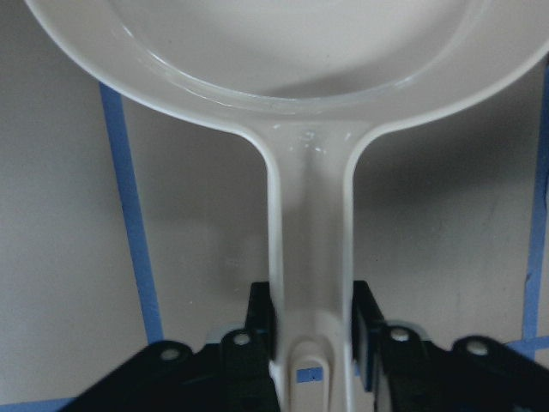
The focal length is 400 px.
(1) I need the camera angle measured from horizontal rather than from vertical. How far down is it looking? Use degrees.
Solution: 75
